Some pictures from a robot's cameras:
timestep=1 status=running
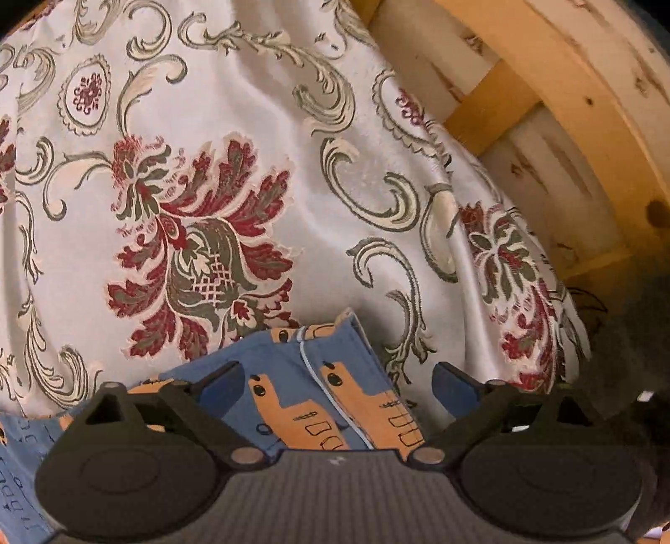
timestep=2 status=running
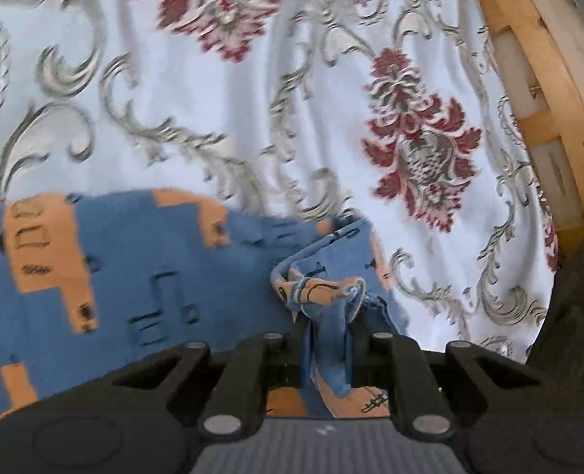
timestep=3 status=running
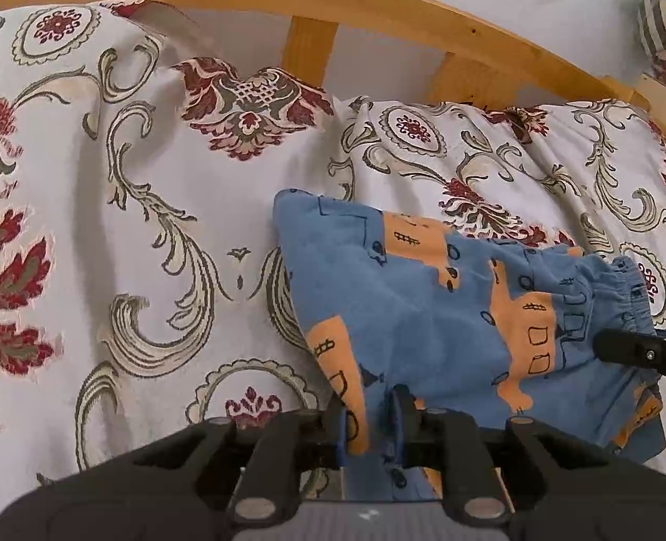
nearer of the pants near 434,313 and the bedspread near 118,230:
The pants
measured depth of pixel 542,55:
414 millimeters
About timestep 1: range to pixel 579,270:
239 millimeters
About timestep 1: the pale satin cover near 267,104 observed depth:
169 millimeters
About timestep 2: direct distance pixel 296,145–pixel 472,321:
292 millimeters
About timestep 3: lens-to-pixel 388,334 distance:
150 millimeters
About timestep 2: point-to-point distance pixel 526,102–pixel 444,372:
550 millimeters
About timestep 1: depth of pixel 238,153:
173 millimeters
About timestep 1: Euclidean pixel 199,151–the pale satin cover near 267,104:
55 millimeters
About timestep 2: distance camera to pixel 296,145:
277 millimeters
